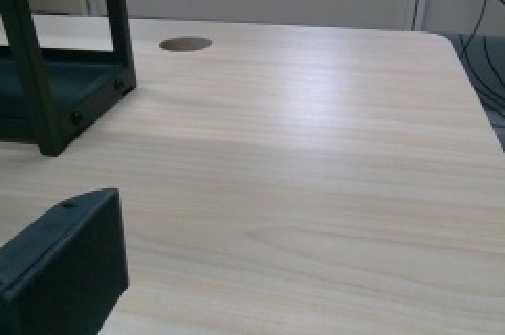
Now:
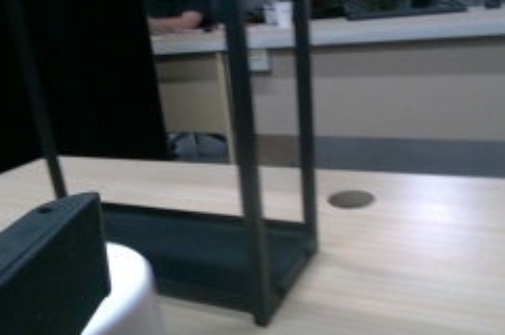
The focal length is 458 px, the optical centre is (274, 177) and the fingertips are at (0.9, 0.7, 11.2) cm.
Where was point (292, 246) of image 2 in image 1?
[97, 76]
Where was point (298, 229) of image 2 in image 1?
[108, 60]
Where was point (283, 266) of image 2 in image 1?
[81, 95]
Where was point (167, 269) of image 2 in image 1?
out of view
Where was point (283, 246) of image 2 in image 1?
[84, 76]
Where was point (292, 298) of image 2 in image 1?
[94, 129]
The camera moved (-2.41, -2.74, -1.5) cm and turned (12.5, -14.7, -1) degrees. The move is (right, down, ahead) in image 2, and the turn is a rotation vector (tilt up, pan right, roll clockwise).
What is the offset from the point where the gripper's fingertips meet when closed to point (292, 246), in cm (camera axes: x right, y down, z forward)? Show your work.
In image 1: (97, 76)
Lens distortion: small
With the camera's turn undone = (97, 76) rotated by (-12.5, 14.7, 1) degrees = (226, 179)
Disparity in y = 179 - 246 = -67 px
Pixels from centre = 179 - 177 = 2 px
Depth = (focal length * move down - pixels from centre * move ahead) / disparity = (458 * (-2.74) - 2 * (-1.5)) / (-67) = (-1254.92 - (-3)) / (-67) = -1251.92 / (-67) = 18.7 cm
Right of the camera = (x - centre x) * depth / focal length = (292 - 274) * 18.7 / 458 = 0.7 cm
Down from the camera = (y - centre y) * depth / focal length = (246 - 177) * 18.7 / 458 = 2.8 cm
Offset = (right, down, depth) - fingertips = (0.7, 2.8, 18.7) - (0.9, 0.7, 11.2) = (-0.2, 2.1, 7.5) cm
Would closing now pinch that exact spot? no
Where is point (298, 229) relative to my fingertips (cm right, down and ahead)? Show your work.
In image 1: (108, 60)
Lens distortion: small
With the camera's turn undone = (108, 60) rotated by (-12.5, 14.7, 1) degrees = (236, 165)
Disparity in y = 165 - 229 = -64 px
Pixels from centre = 165 - 177 = -12 px
Depth = (focal length * move down - pixels from centre * move ahead) / disparity = (458 * (-2.74) - (-12) * (-1.5)) / (-64) = (-1254.92 - 18) / (-64) = -1272.92 / (-64) = 19.9 cm
Right of the camera = (x - centre x) * depth / focal length = (298 - 274) * 19.9 / 458 = 1.0 cm
Down from the camera = (y - centre y) * depth / focal length = (229 - 177) * 19.9 / 458 = 2.3 cm
Offset = (right, down, depth) - fingertips = (1.0, 2.3, 19.9) - (0.9, 0.7, 11.2) = (0.1, 1.6, 8.7) cm
Would closing now pinch that exact spot? no
